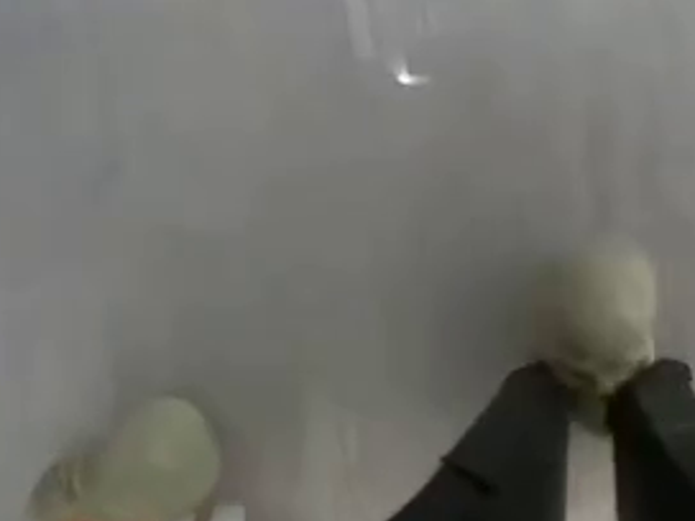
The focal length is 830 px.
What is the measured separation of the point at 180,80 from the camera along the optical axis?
0.105 m

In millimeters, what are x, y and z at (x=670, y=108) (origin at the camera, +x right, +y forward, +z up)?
(39, 95, 19)

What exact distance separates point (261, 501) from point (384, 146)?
0.048m

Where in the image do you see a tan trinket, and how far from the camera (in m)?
(594, 315), 0.099 m

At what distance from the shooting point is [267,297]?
107mm

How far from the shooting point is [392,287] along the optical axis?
0.342 ft

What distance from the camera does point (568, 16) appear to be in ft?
0.314

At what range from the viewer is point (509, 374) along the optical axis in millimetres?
103

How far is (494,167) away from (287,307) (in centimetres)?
3.1

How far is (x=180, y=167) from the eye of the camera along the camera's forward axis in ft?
0.349

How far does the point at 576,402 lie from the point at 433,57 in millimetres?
45

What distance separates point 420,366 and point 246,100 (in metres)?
0.038

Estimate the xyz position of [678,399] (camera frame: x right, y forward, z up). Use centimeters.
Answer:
(3.6, 8.6, -1.5)

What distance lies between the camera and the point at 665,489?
2.99 inches

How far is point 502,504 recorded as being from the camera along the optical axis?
66 millimetres
